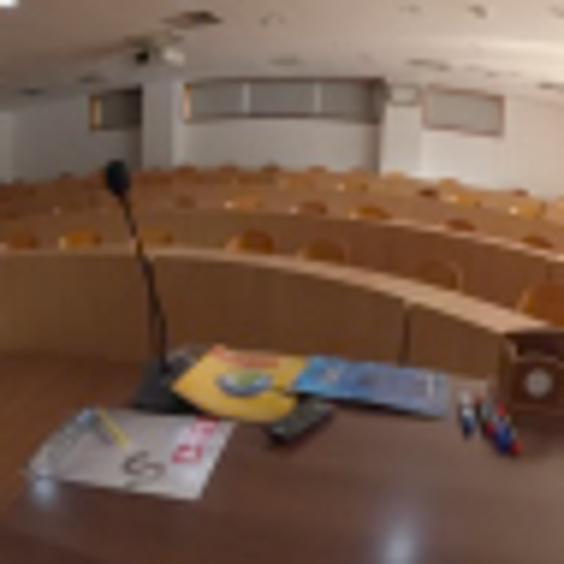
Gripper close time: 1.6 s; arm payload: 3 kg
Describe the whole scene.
A brown desk at the front of a lecture hall holds a microphone, some printed papers or booklets, a small dark object and several markers. Behind it, curved rows of wooden seating stretch toward a white back wall with wide window-like panels. The seats appear to be empty.
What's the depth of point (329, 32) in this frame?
4.05 metres
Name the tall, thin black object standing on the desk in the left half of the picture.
A gooseneck microphone
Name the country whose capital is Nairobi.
Kenya
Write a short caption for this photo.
Empty lecture hall seen from the front desk
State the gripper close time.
1.6 s
